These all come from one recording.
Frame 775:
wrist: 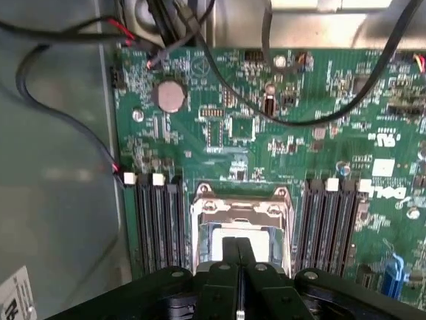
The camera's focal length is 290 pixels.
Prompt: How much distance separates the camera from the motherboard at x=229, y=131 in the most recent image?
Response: It's about 201 mm away.

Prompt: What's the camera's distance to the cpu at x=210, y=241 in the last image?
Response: Maybe 222 mm.

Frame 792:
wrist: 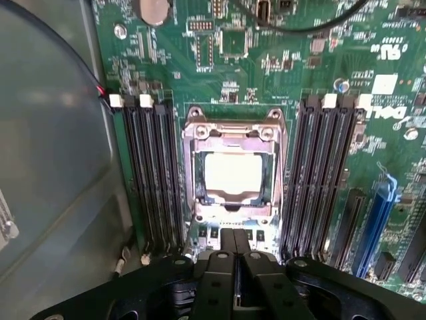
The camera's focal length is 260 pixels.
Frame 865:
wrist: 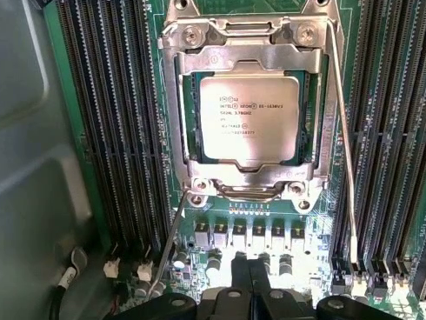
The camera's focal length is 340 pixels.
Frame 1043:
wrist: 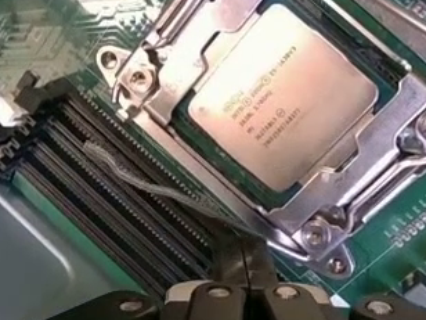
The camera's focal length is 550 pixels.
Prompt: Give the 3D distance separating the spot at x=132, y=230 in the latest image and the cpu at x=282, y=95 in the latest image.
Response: Around 72 mm.

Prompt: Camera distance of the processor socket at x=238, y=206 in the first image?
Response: The depth is 211 mm.

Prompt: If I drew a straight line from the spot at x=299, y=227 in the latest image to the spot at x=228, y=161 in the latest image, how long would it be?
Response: Just about 29 mm.

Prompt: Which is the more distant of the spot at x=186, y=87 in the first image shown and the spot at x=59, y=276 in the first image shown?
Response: It would be the spot at x=186, y=87 in the first image shown.

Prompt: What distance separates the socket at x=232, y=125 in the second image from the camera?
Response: The depth is 184 mm.

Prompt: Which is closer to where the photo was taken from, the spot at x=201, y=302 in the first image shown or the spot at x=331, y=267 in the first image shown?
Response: The spot at x=201, y=302 in the first image shown is nearer the lens.

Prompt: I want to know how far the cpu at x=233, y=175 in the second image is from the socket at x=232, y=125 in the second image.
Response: Roughly 38 mm in a straight line.

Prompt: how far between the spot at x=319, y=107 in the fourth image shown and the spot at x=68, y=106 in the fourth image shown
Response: Around 80 mm.

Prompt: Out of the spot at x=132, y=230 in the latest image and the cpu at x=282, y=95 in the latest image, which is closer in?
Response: Pretty sure it's the cpu at x=282, y=95 in the latest image.

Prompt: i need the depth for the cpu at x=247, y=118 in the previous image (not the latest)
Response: It's 152 mm away.

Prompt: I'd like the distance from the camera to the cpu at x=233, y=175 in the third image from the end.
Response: Roughly 200 mm.

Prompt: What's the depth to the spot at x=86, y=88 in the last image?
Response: Roughly 177 mm from the viewpoint.

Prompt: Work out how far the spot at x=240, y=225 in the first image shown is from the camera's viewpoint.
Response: Maybe 214 mm.

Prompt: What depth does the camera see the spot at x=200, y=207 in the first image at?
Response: Somewhere near 216 mm.

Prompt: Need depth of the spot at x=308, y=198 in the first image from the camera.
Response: Approximately 206 mm.

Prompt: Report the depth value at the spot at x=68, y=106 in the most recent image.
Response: It's 175 mm away.

